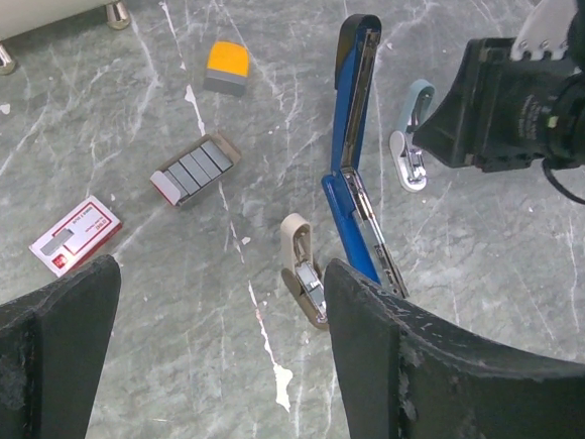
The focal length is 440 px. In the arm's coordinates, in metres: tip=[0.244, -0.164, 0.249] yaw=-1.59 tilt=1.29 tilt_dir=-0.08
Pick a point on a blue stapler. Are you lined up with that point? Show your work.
Blue stapler: at (368, 254)
Where the gripper would land if lowered vertically: (171, 339)
Gap right in the image ≈ 0.177 m
Gap up in the image ≈ 0.080 m
Image right, in the arm's axes = (cos(yaw), sin(yaw)) = (cos(-1.59), sin(-1.59)) = (-0.019, -1.000)
Image up, in the arm's axes = (-sin(yaw), cos(yaw)) = (1.000, -0.019)
Move = gap right * image right + gap up * image up = 0.177 * (-0.019, -1.000) + 0.080 * (1.000, -0.019) = (0.077, -0.179) m
New position = tip + move = (0.244, -0.164) + (0.077, -0.179) = (0.321, -0.343) m
Length of the move = sqrt(0.077^2 + (-0.179)^2) = 0.195 m
Lined up (within 0.02 m)? 0.195 >= 0.02, so no
